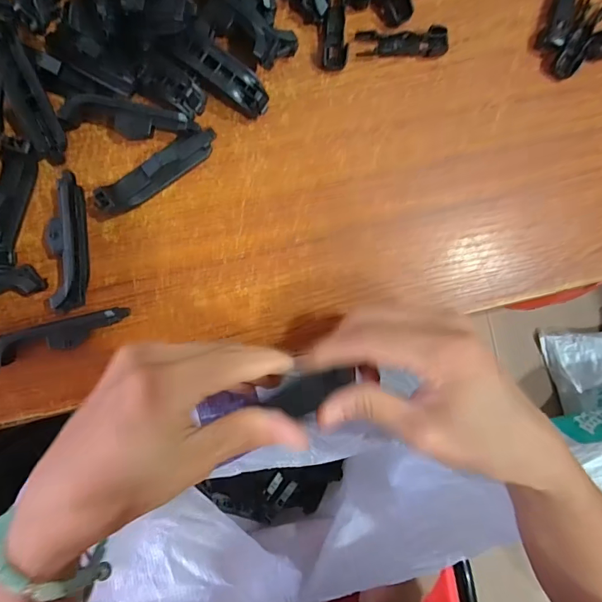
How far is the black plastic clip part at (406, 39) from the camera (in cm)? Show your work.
Edge pixels: (353, 40), (448, 32)
Physical size ≈ 5.7 cm
Size in pixels = √((448 - 353)² + (40 - 32)²) = 95 px
Focal length ≈ 420 px
Depth = focal length × physical size / size in pixels = 420 × 5.7 / 95 = 25.2 cm
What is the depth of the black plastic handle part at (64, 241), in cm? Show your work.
Edge pixels: (62, 172), (72, 310)
Physical size ≈ 7.7 cm
Size in pixels = √((72 - 62)² + (310 - 172)²) = 138 px
Depth = focal length × physical size / size in pixels = 420 × 7.7 / 138 = 23.4 cm
